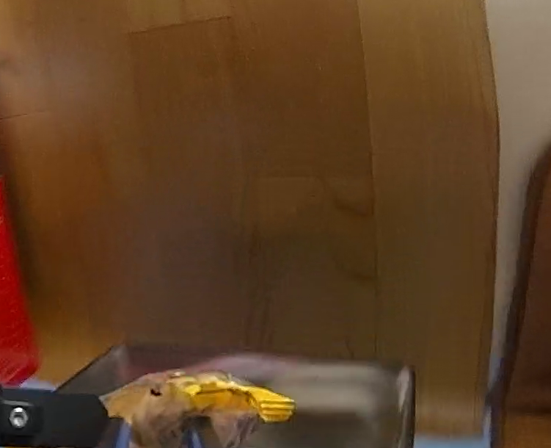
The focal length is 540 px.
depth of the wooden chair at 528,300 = 38.5 cm
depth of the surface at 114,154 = 44.1 cm
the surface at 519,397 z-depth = 39.4 cm
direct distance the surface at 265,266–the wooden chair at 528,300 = 21.1 cm
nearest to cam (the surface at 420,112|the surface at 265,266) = the surface at 420,112
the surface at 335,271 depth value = 42.3 cm
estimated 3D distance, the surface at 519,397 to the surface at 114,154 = 38.7 cm
